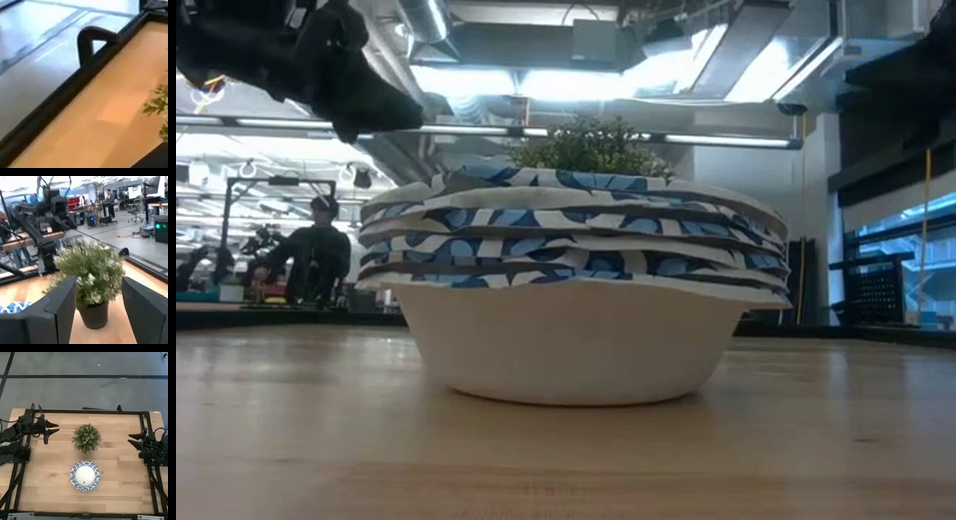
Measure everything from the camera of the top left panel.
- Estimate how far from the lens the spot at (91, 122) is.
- Roughly 46.4cm from the viewpoint.
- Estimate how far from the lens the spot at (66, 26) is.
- Roughly 268.6cm from the viewpoint.
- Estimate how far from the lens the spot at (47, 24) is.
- Roughly 274.3cm from the viewpoint.
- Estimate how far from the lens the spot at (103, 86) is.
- Roughly 53.2cm from the viewpoint.
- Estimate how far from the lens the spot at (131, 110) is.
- Roughly 47.5cm from the viewpoint.
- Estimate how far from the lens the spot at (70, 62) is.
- Roughly 225.1cm from the viewpoint.
